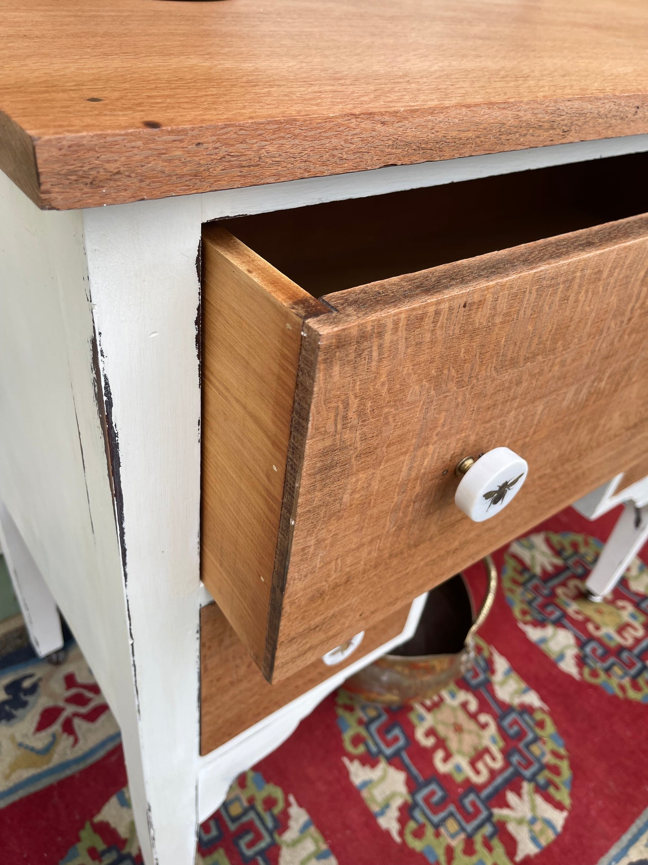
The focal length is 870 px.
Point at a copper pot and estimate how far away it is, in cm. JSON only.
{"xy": [422, 668], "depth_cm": 95.4}
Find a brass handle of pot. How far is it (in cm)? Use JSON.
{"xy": [486, 599], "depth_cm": 102.7}
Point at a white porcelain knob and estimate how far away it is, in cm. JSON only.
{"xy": [491, 484], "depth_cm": 43.2}
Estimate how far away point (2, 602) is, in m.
1.022
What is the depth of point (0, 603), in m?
1.020
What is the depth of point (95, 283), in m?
0.377
